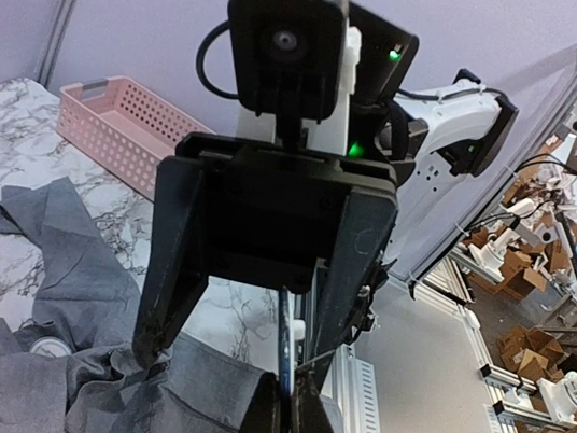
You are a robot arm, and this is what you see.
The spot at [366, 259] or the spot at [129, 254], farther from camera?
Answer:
the spot at [129, 254]
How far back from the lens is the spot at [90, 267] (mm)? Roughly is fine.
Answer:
397 mm
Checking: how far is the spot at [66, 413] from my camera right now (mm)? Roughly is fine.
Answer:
220 mm
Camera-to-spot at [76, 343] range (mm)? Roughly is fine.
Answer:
319 mm
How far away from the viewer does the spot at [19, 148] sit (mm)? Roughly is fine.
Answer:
475 mm
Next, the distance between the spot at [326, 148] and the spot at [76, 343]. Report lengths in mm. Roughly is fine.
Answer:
317 mm
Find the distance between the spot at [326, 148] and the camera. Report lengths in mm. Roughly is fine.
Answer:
190 mm
